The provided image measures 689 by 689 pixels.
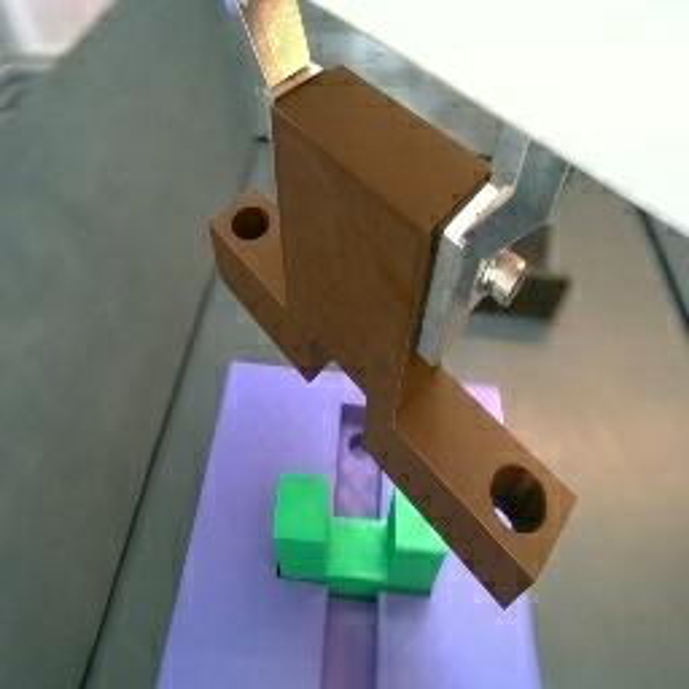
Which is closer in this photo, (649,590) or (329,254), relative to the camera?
(329,254)

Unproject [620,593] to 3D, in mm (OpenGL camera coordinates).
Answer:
(222, -144, -326)

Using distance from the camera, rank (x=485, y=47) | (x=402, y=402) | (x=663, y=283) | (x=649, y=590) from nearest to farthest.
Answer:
(x=485, y=47) → (x=402, y=402) → (x=649, y=590) → (x=663, y=283)

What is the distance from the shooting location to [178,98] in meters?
0.51

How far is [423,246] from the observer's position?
0.374 ft

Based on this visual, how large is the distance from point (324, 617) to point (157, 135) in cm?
41.8

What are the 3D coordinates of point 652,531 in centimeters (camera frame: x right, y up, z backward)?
(26.4, -11.5, -34.9)

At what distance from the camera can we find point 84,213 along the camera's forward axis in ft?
1.25

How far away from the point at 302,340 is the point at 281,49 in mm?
94

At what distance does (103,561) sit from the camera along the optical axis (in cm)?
32.2

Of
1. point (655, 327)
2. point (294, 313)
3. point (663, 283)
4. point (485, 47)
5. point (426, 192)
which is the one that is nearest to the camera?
point (485, 47)

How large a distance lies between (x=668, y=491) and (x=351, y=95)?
1.302 ft

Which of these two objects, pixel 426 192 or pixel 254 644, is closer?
pixel 426 192

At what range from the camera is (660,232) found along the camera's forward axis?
1.705ft

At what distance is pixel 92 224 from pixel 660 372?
1.867ft

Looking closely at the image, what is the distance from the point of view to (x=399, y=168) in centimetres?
12.5

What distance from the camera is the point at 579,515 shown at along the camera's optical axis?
35.6 centimetres

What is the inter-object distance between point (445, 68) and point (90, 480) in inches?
13.85

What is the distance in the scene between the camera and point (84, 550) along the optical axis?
1.029 feet

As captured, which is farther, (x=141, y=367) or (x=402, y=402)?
(x=141, y=367)

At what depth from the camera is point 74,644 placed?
29.3 centimetres

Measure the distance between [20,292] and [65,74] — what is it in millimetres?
184

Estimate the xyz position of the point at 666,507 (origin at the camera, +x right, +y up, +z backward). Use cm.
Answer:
(28.4, -10.3, -35.9)
